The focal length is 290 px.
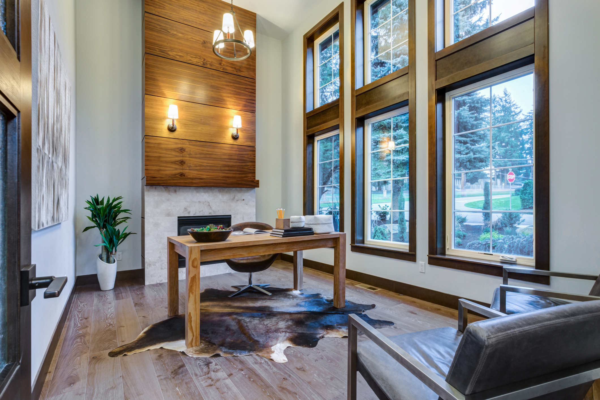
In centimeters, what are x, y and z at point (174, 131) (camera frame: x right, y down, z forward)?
(-166, -91, 390)

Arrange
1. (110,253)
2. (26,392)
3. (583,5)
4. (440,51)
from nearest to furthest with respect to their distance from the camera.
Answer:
1. (26,392)
2. (583,5)
3. (440,51)
4. (110,253)

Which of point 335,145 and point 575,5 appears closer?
point 575,5

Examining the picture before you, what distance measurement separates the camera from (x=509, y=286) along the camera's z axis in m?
1.69

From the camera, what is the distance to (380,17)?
12.3ft

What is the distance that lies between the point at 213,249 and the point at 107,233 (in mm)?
2127

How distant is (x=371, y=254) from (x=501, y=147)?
1.79 metres

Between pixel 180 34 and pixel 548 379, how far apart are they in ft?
15.7

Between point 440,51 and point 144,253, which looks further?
point 144,253

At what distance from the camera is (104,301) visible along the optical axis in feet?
10.2

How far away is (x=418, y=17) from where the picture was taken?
314 centimetres

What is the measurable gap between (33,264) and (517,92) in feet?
10.7

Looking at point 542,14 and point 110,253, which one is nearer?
point 542,14

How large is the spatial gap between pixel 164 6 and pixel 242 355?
4.30 meters

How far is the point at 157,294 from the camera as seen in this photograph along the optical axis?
3.34m

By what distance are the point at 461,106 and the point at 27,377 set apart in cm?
343

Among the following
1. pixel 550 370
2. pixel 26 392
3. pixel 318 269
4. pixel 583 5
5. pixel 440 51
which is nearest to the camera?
pixel 26 392

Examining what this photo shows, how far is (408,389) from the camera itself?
967 mm

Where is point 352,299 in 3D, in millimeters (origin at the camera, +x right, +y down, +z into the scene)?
(544, 1037, 3082)

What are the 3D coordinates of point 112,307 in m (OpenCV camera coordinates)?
(-1.85, 1.06, 2.91)

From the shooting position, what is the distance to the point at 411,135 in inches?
126

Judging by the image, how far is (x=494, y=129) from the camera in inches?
104

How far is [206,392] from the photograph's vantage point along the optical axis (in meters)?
1.58
